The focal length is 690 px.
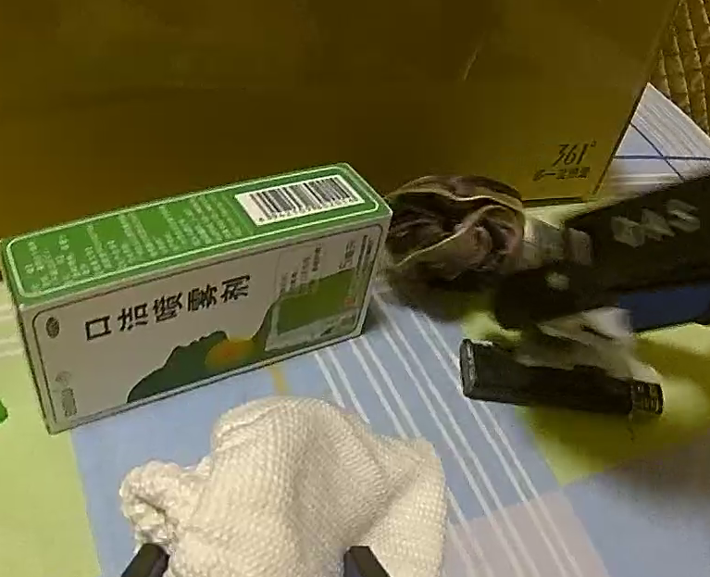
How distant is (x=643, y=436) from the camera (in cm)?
24.2

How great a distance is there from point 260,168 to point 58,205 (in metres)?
0.07

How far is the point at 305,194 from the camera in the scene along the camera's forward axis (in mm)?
212

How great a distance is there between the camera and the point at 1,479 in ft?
0.59

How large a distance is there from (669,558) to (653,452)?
0.04m

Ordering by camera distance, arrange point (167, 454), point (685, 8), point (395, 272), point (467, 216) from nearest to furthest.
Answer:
point (167, 454) → point (467, 216) → point (395, 272) → point (685, 8)

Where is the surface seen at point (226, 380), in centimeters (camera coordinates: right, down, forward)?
(-4.2, 3.0, 22.3)

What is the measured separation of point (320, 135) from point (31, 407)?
0.14m

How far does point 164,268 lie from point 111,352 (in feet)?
0.10

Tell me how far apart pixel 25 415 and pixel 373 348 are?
0.12 m

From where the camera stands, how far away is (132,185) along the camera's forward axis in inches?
9.15

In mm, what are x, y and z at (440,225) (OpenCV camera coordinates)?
(31, -23, 252)

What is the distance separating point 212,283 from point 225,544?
8.9 centimetres

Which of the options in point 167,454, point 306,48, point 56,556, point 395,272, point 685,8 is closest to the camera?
point 56,556

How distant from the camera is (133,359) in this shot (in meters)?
0.19

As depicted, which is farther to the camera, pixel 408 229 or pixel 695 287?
pixel 408 229

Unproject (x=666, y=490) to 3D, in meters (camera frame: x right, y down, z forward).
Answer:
(0.115, 0.068, 0.226)

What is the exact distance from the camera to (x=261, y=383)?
22.5 cm

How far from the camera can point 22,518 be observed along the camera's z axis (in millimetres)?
171

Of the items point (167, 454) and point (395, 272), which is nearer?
point (167, 454)

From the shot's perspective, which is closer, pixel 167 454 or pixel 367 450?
pixel 367 450

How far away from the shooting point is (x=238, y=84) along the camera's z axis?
0.22 m

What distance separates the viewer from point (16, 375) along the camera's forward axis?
20.7cm
